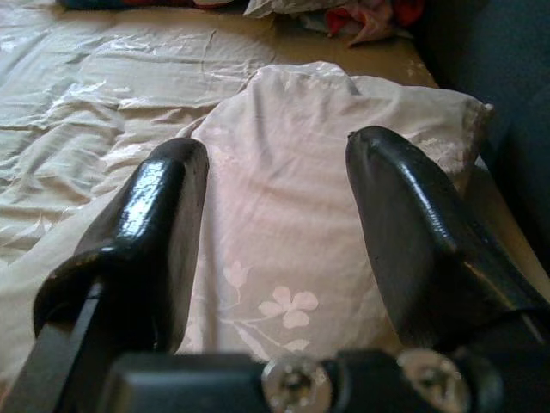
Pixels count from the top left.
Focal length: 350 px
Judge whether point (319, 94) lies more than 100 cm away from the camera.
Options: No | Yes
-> No
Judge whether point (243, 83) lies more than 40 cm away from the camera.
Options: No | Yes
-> Yes
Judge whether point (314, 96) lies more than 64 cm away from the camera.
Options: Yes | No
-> No
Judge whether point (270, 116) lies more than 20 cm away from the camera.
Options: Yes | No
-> Yes
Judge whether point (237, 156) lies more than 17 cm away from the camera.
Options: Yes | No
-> Yes
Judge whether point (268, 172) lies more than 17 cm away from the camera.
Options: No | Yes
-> Yes
